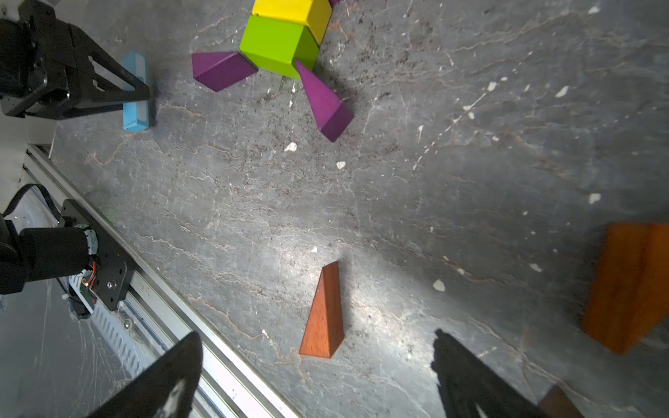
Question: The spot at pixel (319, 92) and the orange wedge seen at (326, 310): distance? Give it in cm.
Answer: They're about 14.9cm apart.

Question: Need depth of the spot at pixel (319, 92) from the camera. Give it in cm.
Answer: Close to 17.6cm.

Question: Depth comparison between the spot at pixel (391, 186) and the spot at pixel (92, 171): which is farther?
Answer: My answer is the spot at pixel (92, 171).

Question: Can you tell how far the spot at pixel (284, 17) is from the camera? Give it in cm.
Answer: Depth: 19.2cm.

